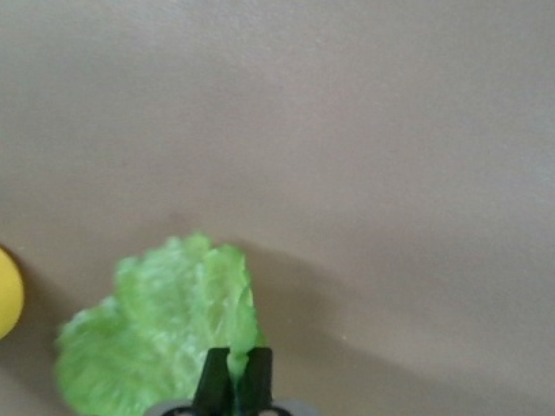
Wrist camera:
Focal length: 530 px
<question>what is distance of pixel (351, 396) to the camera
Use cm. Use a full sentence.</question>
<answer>Relative to the camera, pixel (351, 396) sits at a depth of 20.2 cm.</answer>
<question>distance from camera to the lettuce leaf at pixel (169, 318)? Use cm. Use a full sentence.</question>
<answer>The lettuce leaf at pixel (169, 318) appears at a camera distance of 18.9 cm.</answer>
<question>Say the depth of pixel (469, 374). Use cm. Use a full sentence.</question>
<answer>Measured from the camera, pixel (469, 374) is 19.3 cm away.</answer>
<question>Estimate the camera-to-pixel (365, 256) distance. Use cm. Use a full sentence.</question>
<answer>In this image, the depth of pixel (365, 256) is roughly 19.2 cm.</answer>
